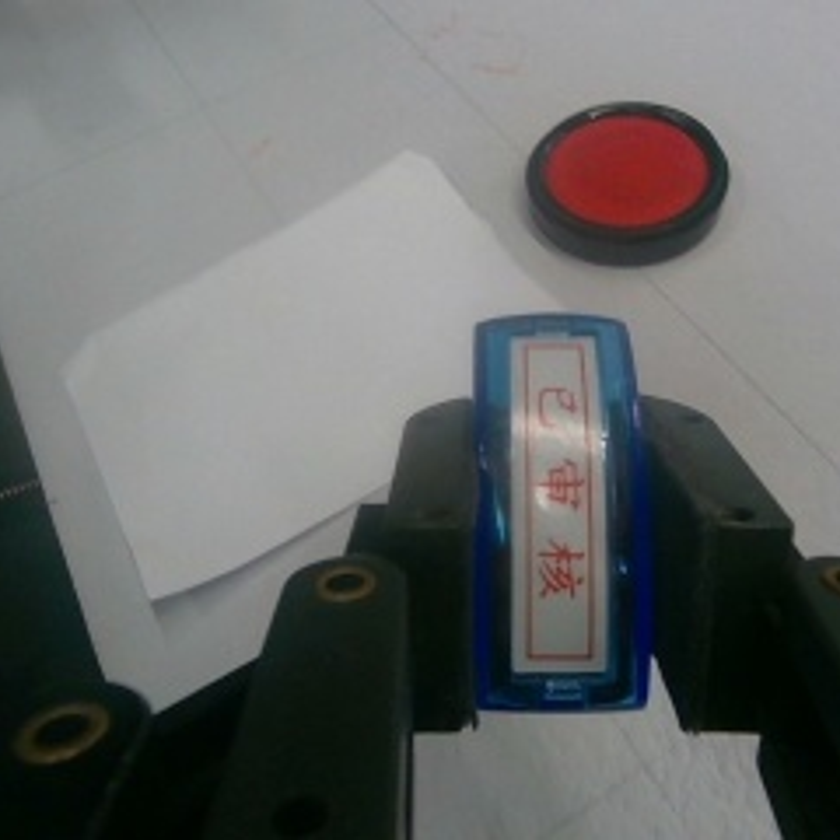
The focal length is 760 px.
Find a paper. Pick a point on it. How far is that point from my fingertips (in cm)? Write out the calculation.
Where the fingertips would meet: pixel (545, 463), depth ≈ 11.2 cm
Paper: pixel (253, 386), depth ≈ 24.6 cm
Forward = object depth − fingertip depth = 24.6 − 11.2 = 13.4 cm
Right of the fingertips ≈ -8.4 cm
Down from the fingertips ≈ -1.7 cm
Straight-line distance = √(forward² + right² + down²) = √(13.4² + (-8.4)² + (-1.7)²) = 15.9 cm
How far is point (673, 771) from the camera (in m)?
0.18
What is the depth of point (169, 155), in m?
0.31
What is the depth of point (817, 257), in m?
0.25
